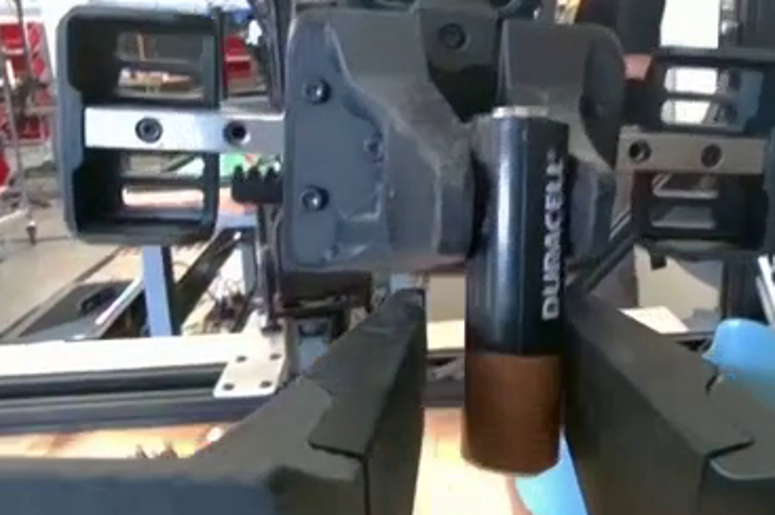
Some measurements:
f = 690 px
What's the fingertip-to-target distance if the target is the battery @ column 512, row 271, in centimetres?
1.8 centimetres
